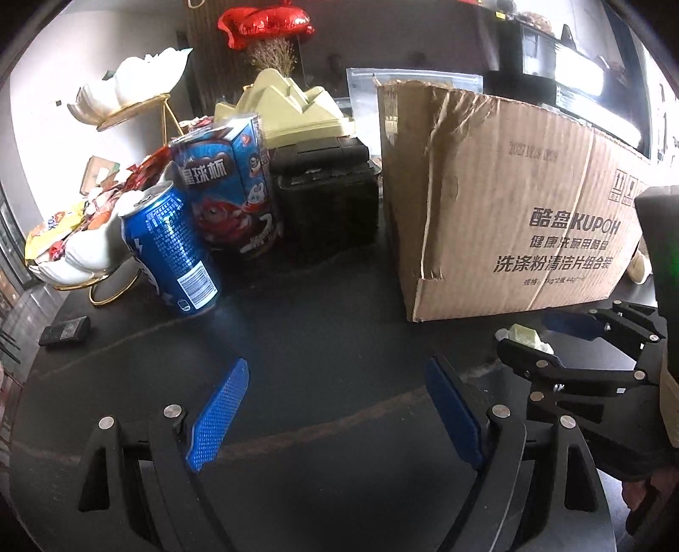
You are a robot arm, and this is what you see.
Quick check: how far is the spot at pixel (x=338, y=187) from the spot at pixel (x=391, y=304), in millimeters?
Around 123 millimeters.
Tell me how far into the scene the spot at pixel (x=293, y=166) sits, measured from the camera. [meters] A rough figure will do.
0.24 meters, roughly.
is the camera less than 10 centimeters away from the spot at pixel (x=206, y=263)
No.
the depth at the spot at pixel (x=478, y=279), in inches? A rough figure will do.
I'd say 6 inches.
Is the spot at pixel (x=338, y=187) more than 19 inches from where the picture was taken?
No.
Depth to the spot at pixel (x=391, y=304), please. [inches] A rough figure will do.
8 inches.
